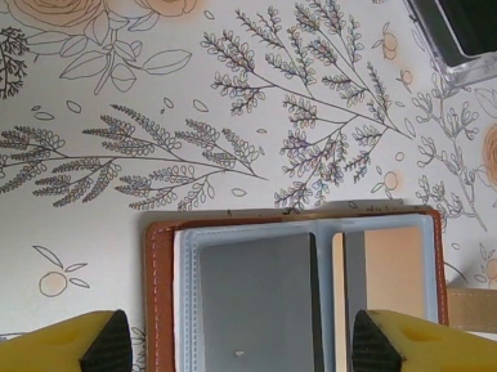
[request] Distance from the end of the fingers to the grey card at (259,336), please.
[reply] About 3.8 in
